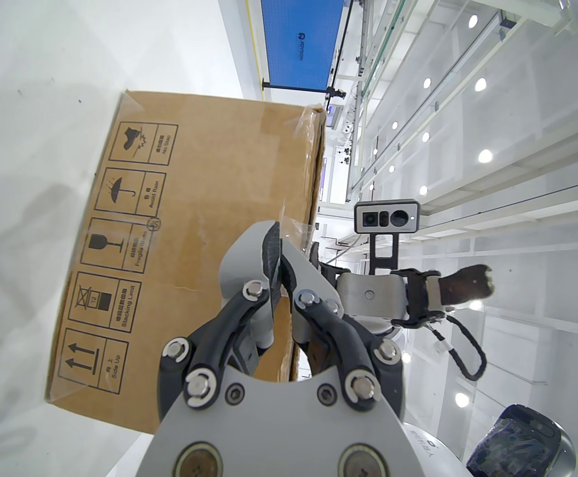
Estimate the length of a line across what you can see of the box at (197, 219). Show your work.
Physical span ≈ 22.4 cm
Endpoints: (139, 430), (231, 99)
Span in pixels = √((231 - 139)² + (430 - 99)²) = 344 px
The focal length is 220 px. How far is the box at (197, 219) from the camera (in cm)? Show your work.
Depth = focal length · physical span / span in pixels = 220 · 22.4 / 344 = 14.3 cm
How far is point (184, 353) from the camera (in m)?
0.072
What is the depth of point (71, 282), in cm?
13.8
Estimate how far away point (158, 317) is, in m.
0.132
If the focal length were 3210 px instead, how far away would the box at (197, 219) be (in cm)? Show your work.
Depth = focal length · physical span / span in pixels = 3210 · 22.4 / 344 = 209.0 cm
